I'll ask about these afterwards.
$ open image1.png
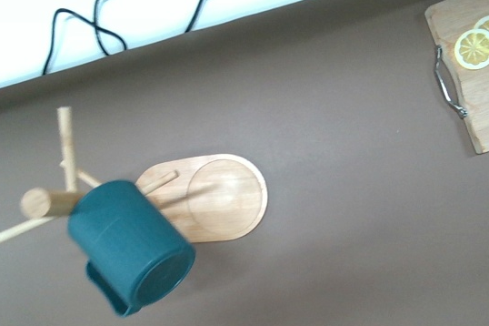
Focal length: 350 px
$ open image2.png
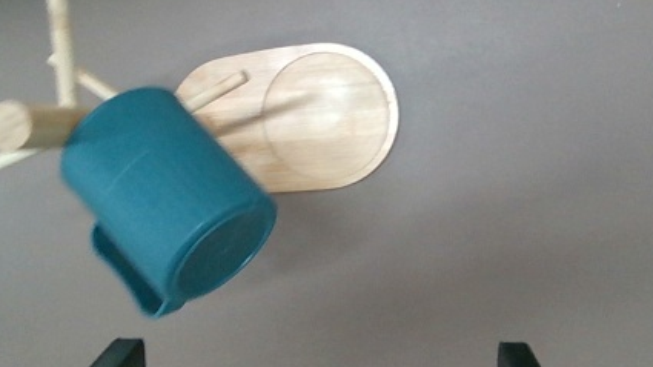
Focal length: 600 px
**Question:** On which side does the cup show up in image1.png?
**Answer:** Left

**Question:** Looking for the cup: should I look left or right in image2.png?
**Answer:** Left

